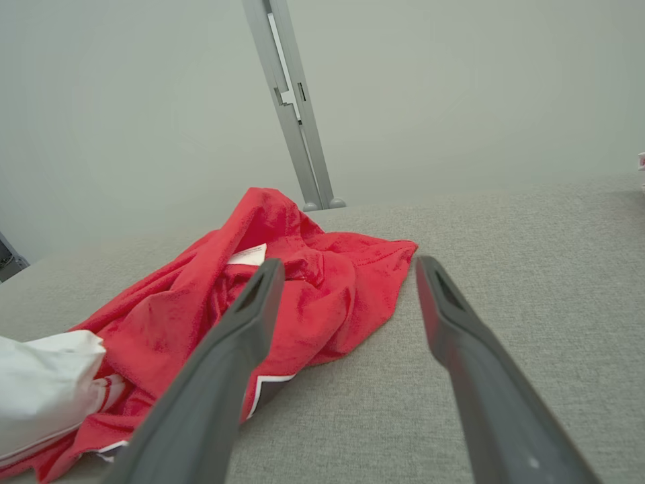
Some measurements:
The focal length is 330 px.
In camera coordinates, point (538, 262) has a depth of 259mm.
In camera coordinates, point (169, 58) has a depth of 682mm.
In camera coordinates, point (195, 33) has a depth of 648mm.
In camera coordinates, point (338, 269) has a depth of 242mm.
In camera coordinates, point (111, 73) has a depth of 717mm.
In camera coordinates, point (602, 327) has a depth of 198mm.
